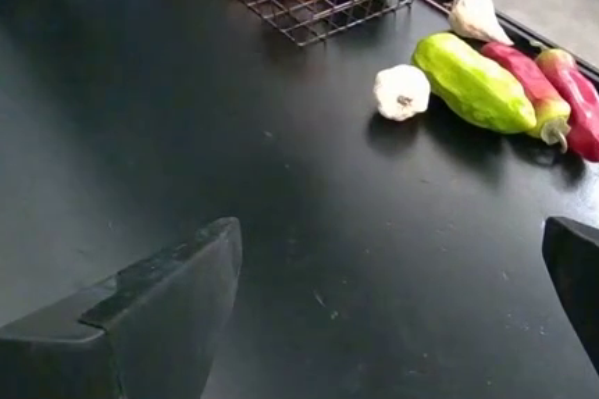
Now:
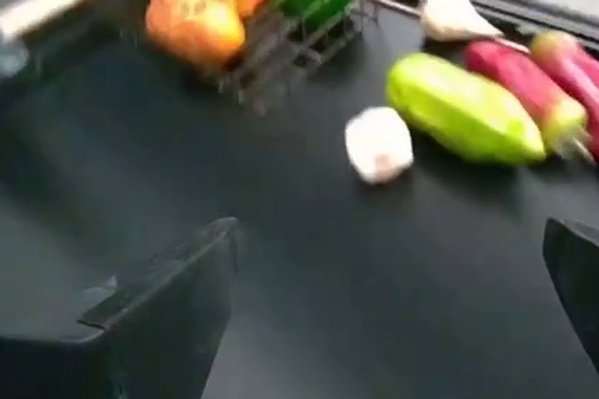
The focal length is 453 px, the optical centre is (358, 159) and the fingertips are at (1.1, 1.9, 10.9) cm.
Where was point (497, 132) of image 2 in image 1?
[503, 105]
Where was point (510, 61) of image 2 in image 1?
[520, 60]
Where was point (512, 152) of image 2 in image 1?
[509, 123]
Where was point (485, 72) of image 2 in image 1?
[499, 63]
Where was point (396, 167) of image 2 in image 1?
[413, 110]
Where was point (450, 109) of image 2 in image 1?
[469, 78]
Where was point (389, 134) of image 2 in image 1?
[415, 83]
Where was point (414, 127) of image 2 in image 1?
[432, 87]
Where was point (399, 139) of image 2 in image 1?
[421, 90]
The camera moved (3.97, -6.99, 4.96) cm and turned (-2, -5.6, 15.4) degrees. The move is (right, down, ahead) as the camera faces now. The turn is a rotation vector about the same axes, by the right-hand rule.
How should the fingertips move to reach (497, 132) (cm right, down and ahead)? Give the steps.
Match in image 1: (503, 105)
Lens distortion: small
Corrected for the turn = (503, 105) rotated by (2, 5.6, -15.4) degrees = (531, 43)
Shift in y = 43 - 132 = -89 px
Pixels from centre = 43 - 159 = -116 px
Depth = (focal length * move down - pixels from centre * move ahead) / shift = (453 * (-6.99) - (-116) * 4.96) / (-89) = (-3166.47 - (-575.36)) / (-89) = -2591.11 / (-89) = 29.1 cm
Right of the camera = (x - centre x) * depth / focal length = (497 - 358) * 29.1 / 453 = 8.9 cm
Down from the camera = (y - centre y) * depth / focal length = (132 - 159) * 29.1 / 453 = -1.7 cm
From the fingertips = (right, down, depth) - fingertips = (8.9, -1.7, 29.1) - (1.1, 1.9, 10.9) = (7.8, -3.6, 18.2) cm
Would closing now pinch that exact spot? no
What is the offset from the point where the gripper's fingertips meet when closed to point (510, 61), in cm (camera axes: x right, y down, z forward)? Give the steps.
Match in image 1: (520, 60)
Lens distortion: small
Corrected for the turn = (520, 60) rotated by (2, 5.6, -15.4) degrees = (537, -8)
Shift in y = -8 - 61 = -69 px
Pixels from centre = -8 - 159 = -167 px
Depth = (focal length * move down - pixels from centre * move ahead) / shift = (453 * (-6.99) - (-167) * 4.96) / (-69) = (-3166.47 - (-828.32)) / (-69) = -2338.15 / (-69) = 33.9 cm
Right of the camera = (x - centre x) * depth / focal length = (510 - 358) * 33.9 / 453 = 11.4 cm
Down from the camera = (y - centre y) * depth / focal length = (61 - 159) * 33.9 / 453 = -7.3 cm
From the fingertips = (right, down, depth) - fingertips = (11.4, -7.3, 33.9) - (1.1, 1.9, 10.9) = (10.3, -9.2, 23.0) cm
Would closing now pinch that exact spot? no
